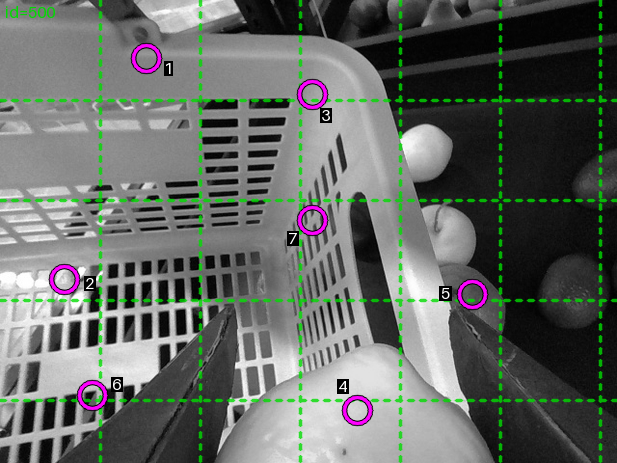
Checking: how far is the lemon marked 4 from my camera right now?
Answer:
7.1 centimeters
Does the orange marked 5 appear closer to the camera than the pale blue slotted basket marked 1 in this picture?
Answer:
No
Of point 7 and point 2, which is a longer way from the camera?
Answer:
Point 2
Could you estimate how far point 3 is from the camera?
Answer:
22.9 centimeters
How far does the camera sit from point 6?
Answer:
30.6 centimeters
